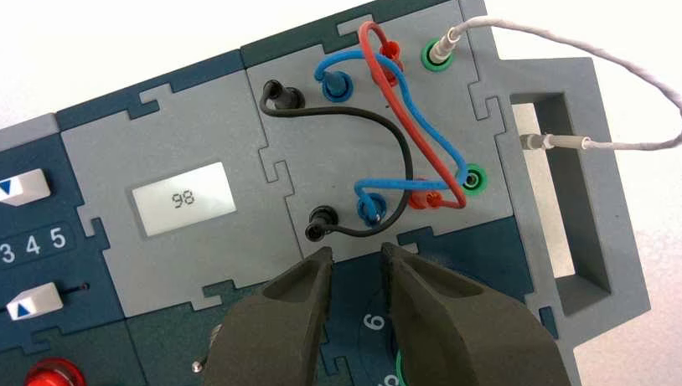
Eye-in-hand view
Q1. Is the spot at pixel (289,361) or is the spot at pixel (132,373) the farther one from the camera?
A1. the spot at pixel (132,373)

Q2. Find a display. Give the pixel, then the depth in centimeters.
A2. (184,198), 17 cm

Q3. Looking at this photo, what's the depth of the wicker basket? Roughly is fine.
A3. No wicker basket in view, so I can't say.

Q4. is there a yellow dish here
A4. no

